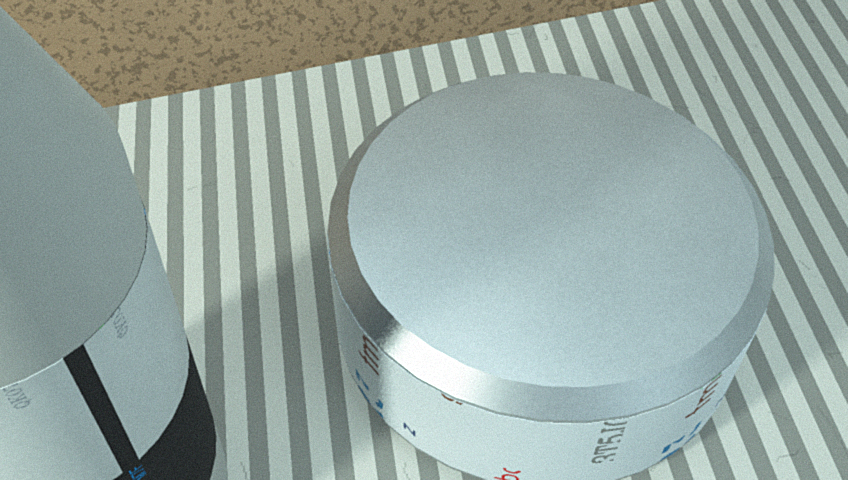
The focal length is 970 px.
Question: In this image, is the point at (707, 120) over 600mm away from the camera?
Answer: no

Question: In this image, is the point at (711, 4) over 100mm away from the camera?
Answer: yes

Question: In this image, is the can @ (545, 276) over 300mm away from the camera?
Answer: no

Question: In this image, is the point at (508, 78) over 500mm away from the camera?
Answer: no

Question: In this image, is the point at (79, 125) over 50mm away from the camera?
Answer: yes

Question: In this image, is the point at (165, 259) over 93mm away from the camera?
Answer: yes

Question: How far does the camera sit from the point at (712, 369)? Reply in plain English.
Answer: In this image, the depth of the point at (712, 369) is roughly 166mm.

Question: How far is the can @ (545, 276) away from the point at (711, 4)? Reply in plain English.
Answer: The segment joining the can @ (545, 276) and the point at (711, 4) has a length of 142mm.

